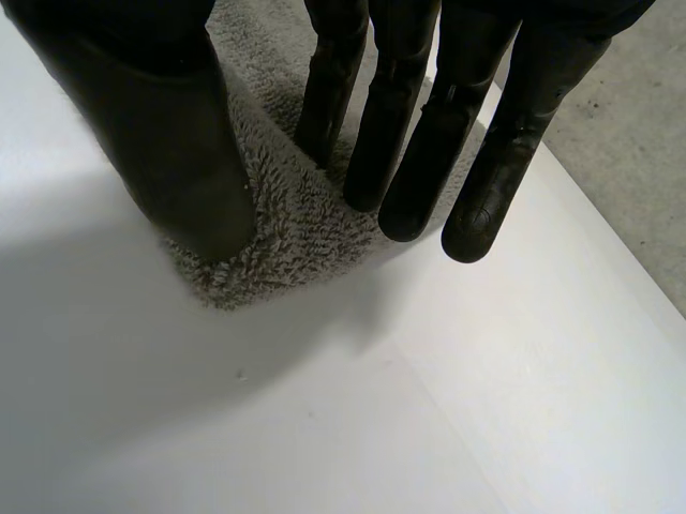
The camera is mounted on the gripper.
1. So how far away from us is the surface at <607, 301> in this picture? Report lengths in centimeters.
Approx. 43.2 cm
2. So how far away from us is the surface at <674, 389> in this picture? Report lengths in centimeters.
Approx. 42.2 cm
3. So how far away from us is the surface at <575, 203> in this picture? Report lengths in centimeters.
Approx. 53.4 cm
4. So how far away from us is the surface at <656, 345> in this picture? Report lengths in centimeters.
Approx. 45.1 cm
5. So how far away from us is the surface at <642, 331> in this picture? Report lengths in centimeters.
Approx. 44.8 cm
